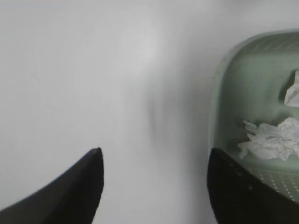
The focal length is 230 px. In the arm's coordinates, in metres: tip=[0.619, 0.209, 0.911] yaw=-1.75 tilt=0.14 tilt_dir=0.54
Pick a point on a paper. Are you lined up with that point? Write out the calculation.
Paper: pixel (271, 140)
Spot straight below the gripper: (163, 101)
Offset right in the image ≈ 0.115 m
Offset up in the image ≈ -0.039 m
Image right, in the arm's axes = (cos(yaw), sin(yaw)) = (cos(-1.75), sin(-1.75)) = (-0.178, -0.984)
Image up, in the arm's axes = (-sin(yaw), cos(yaw)) = (0.984, -0.178)
Move = offset right × image right + offset up × image up = 0.115 × (-0.178, -0.984) + (-0.039) × (0.984, -0.178) = (-0.059, -0.106) m
Target = tip + move = (0.619, 0.209) + (-0.059, -0.106) = (0.560, 0.103) m
Distance to move = √((-0.059)² + (-0.106)²) = 0.121 m
Lined up (within 0.02 m)? 0.121 ≥ 0.02, so no
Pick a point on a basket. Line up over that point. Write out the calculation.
Basket: pixel (243, 84)
Spot straight below the gripper: (163, 101)
Offset right in the image ≈ 0.081 m
Offset up in the image ≈ 0.021 m
Image right, in the arm's axes = (cos(yaw), sin(yaw)) = (cos(-1.75), sin(-1.75)) = (-0.178, -0.984)
Image up, in the arm's axes = (-sin(yaw), cos(yaw)) = (0.984, -0.178)
Move = offset right × image right + offset up × image up = 0.081 × (-0.178, -0.984) + 0.021 × (0.984, -0.178) = (0.006, -0.083) m
Target = tip + move = (0.619, 0.209) + (0.006, -0.083) = (0.625, 0.126) m
Distance to move = √(0.006² + (-0.083)²) = 0.083 m
Lined up to begin with (within 0.02 m)? 0.083 ≥ 0.02, so no
